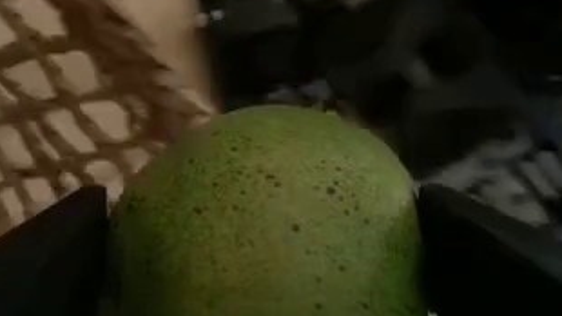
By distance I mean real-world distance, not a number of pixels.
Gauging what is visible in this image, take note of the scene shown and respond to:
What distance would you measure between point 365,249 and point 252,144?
0.02 meters

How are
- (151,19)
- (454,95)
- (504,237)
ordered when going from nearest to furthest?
(504,237) < (454,95) < (151,19)

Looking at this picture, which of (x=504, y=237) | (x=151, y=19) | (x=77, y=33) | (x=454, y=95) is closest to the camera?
(x=504, y=237)

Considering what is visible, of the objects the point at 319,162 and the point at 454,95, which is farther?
the point at 454,95

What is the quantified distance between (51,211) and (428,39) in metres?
0.23

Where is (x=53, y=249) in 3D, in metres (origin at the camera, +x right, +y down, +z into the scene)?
(-0.030, 0.012, 0.075)

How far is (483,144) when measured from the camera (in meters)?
0.28

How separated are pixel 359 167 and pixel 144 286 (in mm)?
39

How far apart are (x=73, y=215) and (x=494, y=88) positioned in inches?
8.97

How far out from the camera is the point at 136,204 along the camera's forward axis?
0.315 ft

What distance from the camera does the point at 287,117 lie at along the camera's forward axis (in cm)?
10.4

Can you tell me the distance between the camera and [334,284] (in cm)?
8.7

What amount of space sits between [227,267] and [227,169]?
0.051 ft

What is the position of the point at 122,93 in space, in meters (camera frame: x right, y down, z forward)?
(-0.055, -0.022, 0.198)

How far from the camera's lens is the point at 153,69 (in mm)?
184

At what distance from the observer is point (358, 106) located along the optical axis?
26.7 cm

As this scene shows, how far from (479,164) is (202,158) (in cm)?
21.8

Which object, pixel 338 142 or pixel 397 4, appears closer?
pixel 338 142

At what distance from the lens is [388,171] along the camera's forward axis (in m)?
0.10

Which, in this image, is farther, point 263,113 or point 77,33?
point 77,33

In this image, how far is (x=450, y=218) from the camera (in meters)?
0.10

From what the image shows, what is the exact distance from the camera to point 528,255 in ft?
0.27

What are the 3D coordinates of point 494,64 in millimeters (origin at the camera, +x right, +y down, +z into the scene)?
(96, -43, 276)
